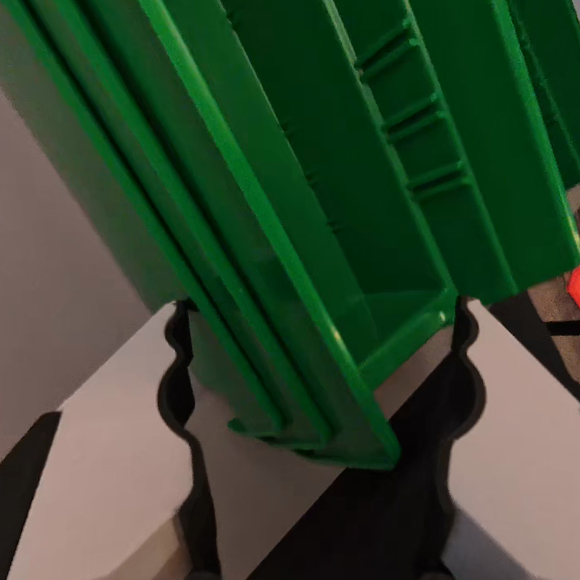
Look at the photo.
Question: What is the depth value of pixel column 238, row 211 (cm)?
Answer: 12.2 cm

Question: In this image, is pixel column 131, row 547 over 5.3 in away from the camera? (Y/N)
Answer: N

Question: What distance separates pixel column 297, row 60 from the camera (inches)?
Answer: 8.6 in

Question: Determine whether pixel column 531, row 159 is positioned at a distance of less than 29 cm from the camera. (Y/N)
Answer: Y

